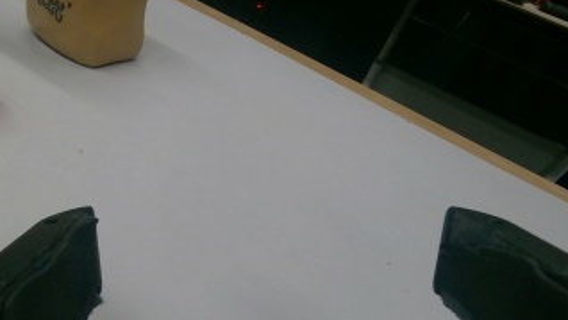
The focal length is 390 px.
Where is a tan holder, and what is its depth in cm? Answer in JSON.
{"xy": [90, 20], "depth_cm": 25.4}
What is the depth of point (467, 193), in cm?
30.3
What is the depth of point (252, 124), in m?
0.285
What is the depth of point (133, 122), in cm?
24.2
